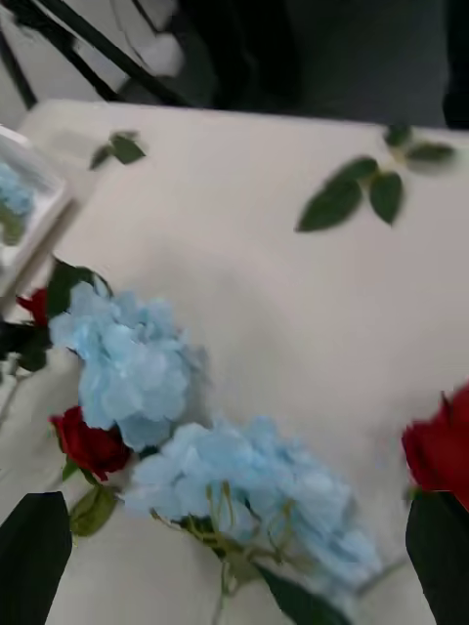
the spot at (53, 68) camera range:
2.037m
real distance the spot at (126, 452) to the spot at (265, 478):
0.198m
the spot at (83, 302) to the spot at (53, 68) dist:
2.301m
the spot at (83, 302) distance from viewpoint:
0.329m
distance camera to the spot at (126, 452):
0.390m
